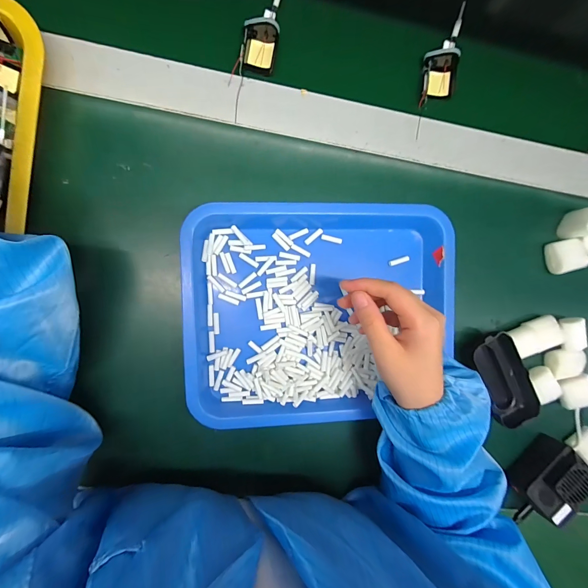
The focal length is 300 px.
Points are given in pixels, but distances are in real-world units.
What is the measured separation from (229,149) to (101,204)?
14.2 cm

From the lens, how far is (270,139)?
12.81 inches

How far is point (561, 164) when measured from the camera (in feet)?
1.304

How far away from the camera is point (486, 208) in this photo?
0.378 meters

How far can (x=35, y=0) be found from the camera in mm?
385

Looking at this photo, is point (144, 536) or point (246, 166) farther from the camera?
point (246, 166)

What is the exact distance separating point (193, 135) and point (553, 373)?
49.5 centimetres

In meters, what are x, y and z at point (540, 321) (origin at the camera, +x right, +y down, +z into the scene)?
(0.291, 0.034, 0.377)

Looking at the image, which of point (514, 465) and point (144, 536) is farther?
point (514, 465)

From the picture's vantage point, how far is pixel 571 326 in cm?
36.3

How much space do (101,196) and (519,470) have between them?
572 millimetres

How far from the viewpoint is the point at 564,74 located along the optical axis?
1.444ft

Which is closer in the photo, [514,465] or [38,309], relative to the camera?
[38,309]

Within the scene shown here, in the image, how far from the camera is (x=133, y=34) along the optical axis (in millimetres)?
483

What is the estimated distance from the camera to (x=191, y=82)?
31.0cm

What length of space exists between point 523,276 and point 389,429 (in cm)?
27.2

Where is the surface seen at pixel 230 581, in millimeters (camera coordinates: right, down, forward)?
(-38, 167, 165)

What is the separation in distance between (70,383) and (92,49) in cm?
31.9

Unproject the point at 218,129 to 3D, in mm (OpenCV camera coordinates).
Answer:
(-80, -169, 317)

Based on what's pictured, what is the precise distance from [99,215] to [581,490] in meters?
0.608

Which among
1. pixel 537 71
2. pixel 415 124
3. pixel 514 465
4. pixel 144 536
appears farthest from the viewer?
pixel 537 71

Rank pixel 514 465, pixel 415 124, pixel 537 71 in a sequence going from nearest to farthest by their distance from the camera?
pixel 415 124
pixel 514 465
pixel 537 71

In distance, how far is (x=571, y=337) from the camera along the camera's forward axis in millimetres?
366
